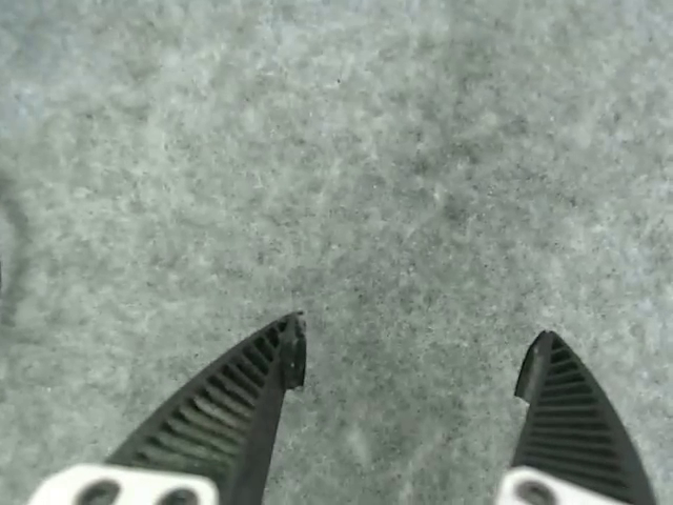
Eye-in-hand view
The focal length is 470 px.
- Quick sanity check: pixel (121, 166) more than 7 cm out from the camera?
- Yes.
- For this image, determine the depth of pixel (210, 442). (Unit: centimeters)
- Somewhere near 8.6 cm.
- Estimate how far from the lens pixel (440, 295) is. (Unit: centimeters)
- Pixel (440, 295) sits about 14.0 cm away.
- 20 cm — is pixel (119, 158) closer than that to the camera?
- Yes.
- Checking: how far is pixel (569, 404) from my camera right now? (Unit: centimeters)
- 9.6 cm or so.
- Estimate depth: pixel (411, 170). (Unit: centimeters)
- Maybe 14.3 cm.
